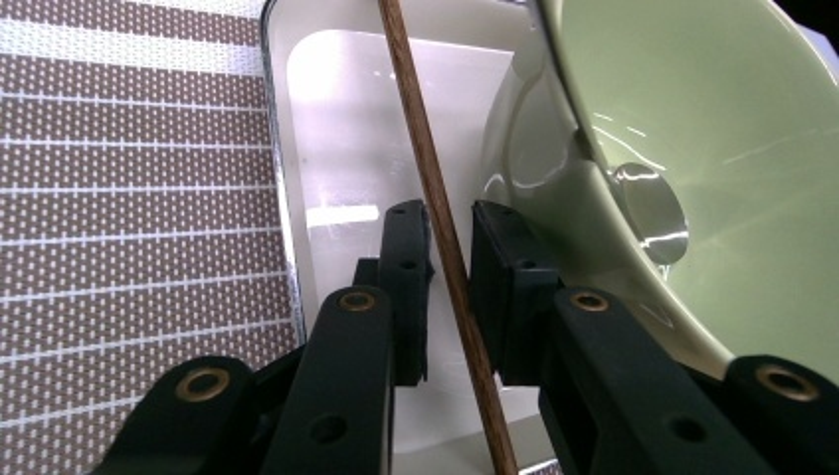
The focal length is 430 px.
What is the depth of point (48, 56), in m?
0.11
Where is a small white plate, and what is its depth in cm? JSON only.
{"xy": [337, 127], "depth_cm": 13.2}
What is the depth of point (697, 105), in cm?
14.6
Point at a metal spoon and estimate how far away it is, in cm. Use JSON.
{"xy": [650, 202], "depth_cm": 14.8}
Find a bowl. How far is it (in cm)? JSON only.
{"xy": [713, 119], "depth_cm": 14.6}
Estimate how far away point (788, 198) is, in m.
0.14
